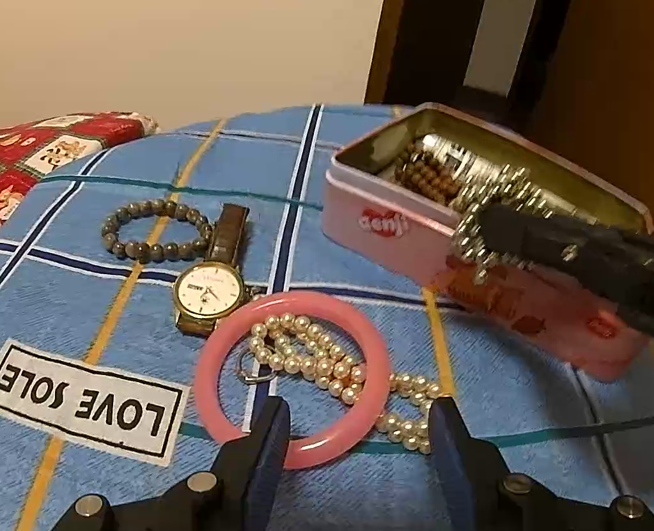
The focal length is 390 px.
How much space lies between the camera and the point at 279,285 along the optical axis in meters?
0.196

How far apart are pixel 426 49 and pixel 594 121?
1753mm

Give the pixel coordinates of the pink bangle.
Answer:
(293,381)

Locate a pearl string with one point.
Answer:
(328,361)

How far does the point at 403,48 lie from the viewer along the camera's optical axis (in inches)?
97.01

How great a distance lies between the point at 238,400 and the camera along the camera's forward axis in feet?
0.478

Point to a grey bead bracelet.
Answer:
[155, 230]

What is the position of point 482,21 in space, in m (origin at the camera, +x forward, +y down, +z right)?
(2.340, -1.844, 1.087)

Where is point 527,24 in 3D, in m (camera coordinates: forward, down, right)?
(2.323, -1.908, 1.465)

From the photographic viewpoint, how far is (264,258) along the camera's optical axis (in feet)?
0.687

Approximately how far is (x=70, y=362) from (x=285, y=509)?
0.111 metres

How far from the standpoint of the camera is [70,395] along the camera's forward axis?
131 mm

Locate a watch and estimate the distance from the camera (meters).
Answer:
(210, 294), 0.176 meters

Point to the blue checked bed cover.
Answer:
(34,275)

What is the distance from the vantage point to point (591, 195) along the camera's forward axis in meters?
0.252

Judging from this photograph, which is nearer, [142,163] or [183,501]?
[183,501]

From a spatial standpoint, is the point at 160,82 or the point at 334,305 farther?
the point at 160,82

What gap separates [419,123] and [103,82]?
1263 mm

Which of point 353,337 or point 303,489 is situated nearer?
point 303,489

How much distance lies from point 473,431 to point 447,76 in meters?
3.050

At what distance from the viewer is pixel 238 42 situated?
3.559 feet

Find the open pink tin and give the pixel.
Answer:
[385,221]

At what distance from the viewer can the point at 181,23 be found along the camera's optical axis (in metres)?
1.008
